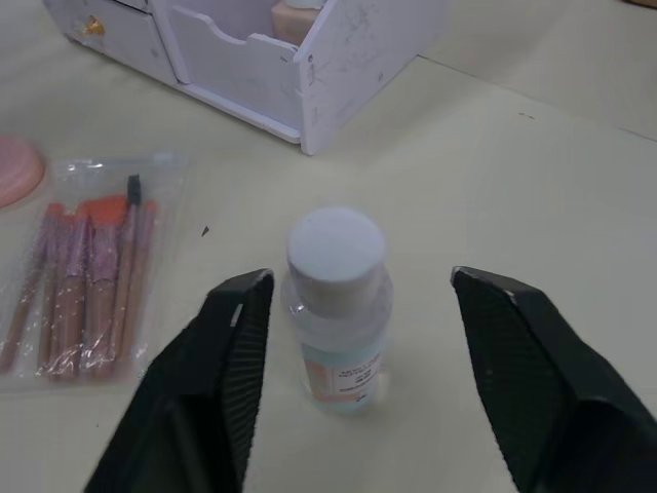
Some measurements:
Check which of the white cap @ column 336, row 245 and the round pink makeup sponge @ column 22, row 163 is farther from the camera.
The round pink makeup sponge
